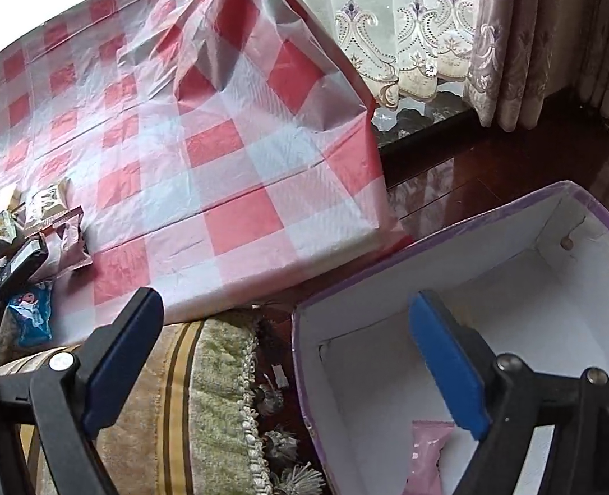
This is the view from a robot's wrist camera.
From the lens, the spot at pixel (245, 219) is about 26.8 centimetres away.
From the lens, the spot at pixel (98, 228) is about 29.0 centimetres away.
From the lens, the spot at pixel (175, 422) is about 14.9 centimetres away.
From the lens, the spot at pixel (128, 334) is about 8.6 centimetres away.
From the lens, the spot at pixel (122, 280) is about 25.2 centimetres away.
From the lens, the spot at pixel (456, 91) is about 110.0 centimetres away.
